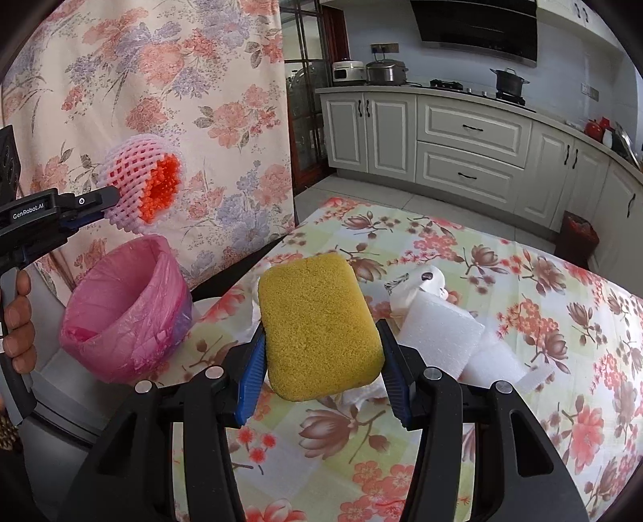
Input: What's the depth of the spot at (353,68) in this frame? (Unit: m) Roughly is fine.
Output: Approx. 1.45 metres
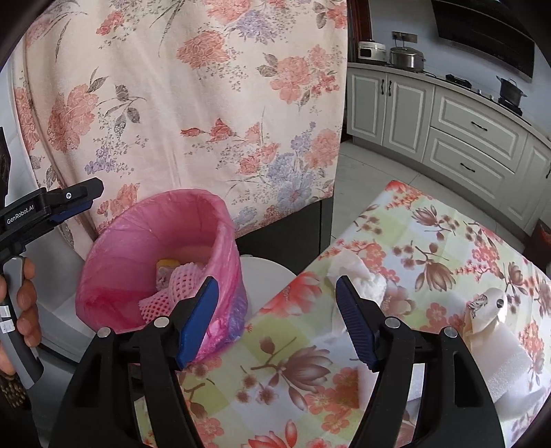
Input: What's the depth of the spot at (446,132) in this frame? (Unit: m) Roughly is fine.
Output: Approx. 0.99 metres
